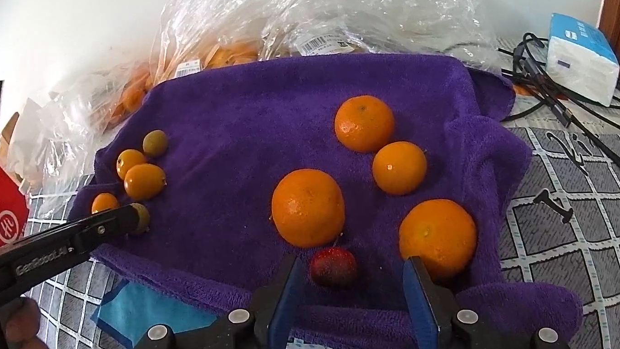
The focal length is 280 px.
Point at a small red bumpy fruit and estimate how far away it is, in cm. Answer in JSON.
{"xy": [333, 267], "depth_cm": 13.2}
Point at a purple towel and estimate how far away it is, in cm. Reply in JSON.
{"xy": [239, 127], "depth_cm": 23.1}
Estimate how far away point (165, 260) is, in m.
0.159
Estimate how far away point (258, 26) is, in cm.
28.8
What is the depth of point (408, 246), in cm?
12.7
